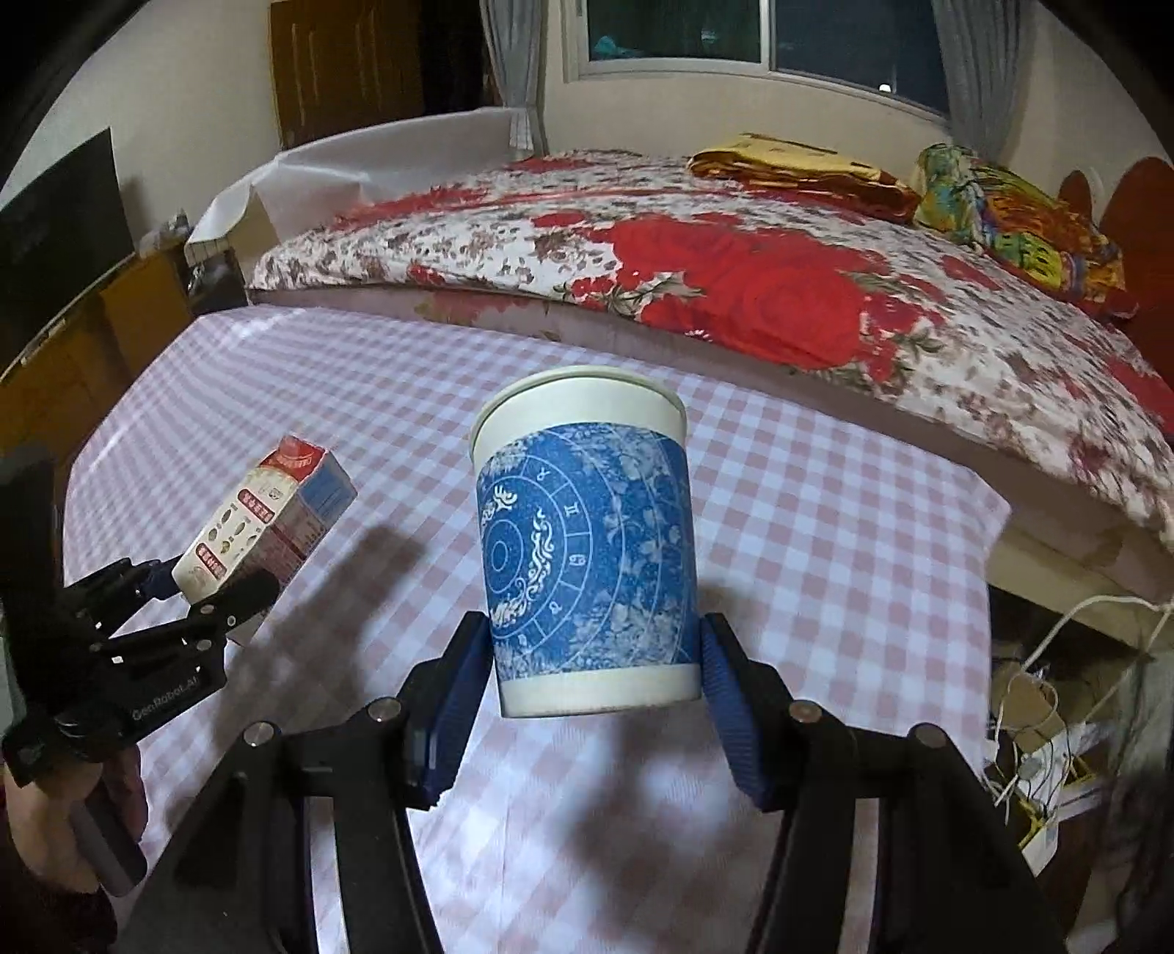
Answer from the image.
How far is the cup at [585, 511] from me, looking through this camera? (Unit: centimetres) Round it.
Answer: 10 centimetres
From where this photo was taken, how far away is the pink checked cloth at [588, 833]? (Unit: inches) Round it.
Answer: 6 inches
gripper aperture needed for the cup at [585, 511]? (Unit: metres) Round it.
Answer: 0.05 metres
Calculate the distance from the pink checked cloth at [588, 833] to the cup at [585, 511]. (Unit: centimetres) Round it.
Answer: 15 centimetres
